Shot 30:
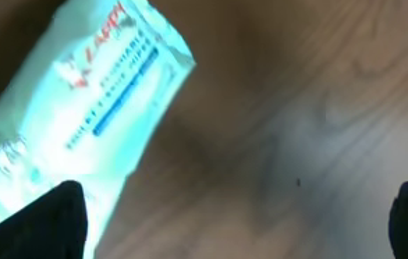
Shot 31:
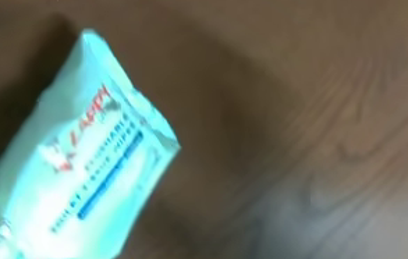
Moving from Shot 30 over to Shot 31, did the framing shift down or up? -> up
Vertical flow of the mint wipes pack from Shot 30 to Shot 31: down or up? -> down
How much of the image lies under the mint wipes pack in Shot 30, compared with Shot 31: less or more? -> more
